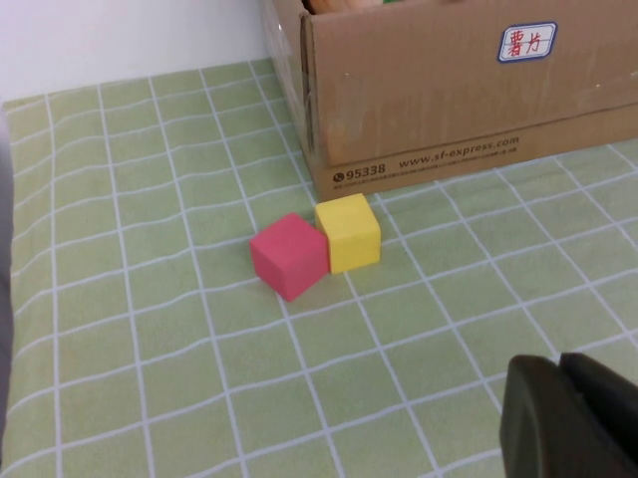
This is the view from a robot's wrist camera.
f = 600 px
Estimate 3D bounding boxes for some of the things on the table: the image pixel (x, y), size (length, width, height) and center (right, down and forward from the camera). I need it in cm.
1. red cube: [290, 255], [4.1, 3.7, 3.8], [-2.0, 1.6, 40.5] cm
2. yellow cube: [352, 230], [3.8, 3.5, 3.8], [1.9, -0.1, 41.7] cm

